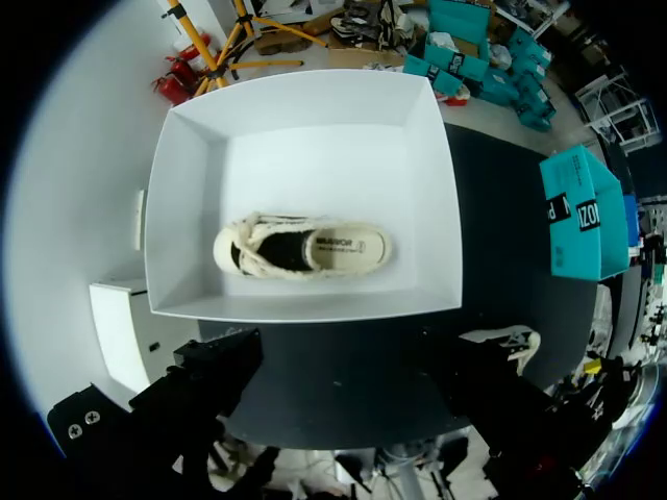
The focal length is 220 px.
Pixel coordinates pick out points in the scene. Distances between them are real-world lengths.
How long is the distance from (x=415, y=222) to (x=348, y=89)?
230mm

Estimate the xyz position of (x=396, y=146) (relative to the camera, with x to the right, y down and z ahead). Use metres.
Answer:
(0.099, -0.190, 0.341)

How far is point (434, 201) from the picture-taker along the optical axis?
0.849 ft

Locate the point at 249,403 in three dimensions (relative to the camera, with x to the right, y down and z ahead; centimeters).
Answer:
(-18.2, 29.9, 34.4)

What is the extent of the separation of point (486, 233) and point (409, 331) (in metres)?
0.232

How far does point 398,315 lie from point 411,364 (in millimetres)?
207

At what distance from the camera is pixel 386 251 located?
1.029 feet

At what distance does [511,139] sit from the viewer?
1.134 meters

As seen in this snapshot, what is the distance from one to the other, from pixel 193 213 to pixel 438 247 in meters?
0.387

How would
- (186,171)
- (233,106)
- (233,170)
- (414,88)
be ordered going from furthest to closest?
(233,170), (186,171), (233,106), (414,88)

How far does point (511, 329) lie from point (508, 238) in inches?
7.46

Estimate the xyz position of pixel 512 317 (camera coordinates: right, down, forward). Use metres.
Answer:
(0.366, 0.130, 0.347)

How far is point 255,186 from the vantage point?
0.340m

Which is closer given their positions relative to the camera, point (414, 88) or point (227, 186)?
point (414, 88)

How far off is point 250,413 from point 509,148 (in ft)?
2.657

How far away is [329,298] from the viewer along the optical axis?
0.307 m

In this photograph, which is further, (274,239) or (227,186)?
(227,186)

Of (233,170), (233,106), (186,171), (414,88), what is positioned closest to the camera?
(414,88)

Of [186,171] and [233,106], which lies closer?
[233,106]

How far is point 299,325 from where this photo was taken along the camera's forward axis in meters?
0.342

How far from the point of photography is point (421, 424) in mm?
347

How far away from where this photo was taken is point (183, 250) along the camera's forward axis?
292 mm

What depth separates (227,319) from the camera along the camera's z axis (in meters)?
0.202
